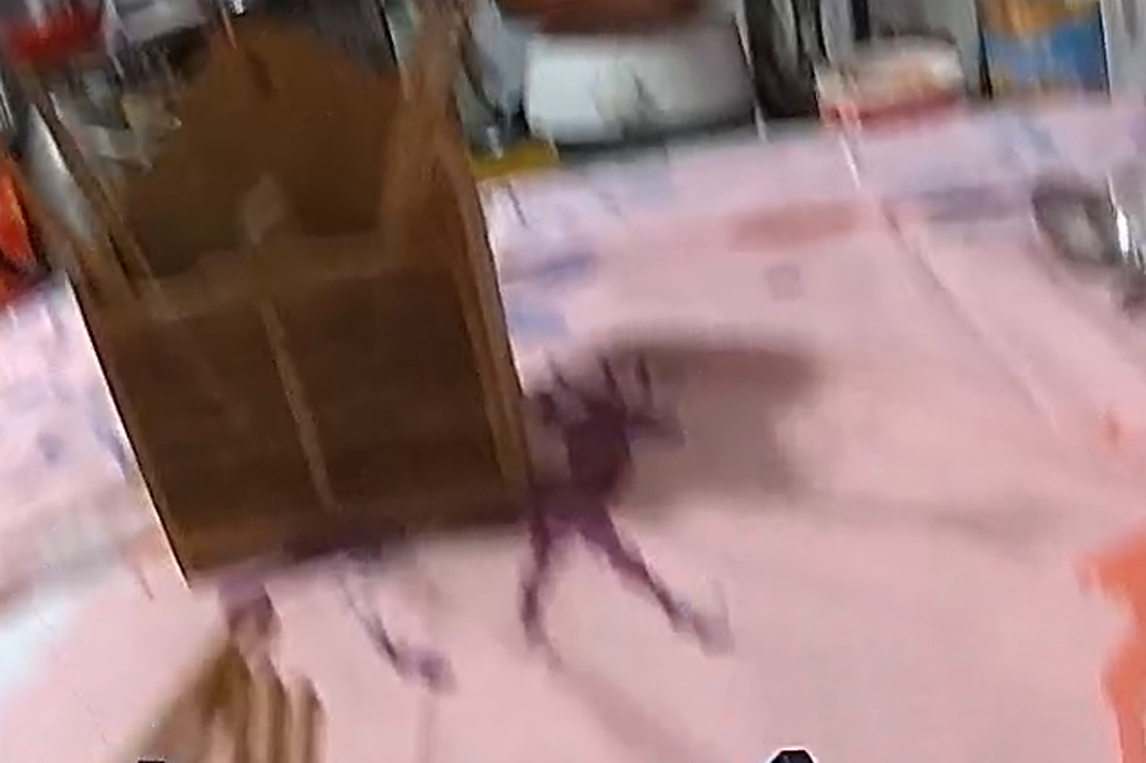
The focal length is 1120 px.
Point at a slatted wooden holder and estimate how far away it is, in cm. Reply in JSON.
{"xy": [285, 287], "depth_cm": 38.0}
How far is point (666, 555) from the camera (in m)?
0.36
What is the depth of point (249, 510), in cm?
42.1
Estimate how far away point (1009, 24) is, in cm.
73.4
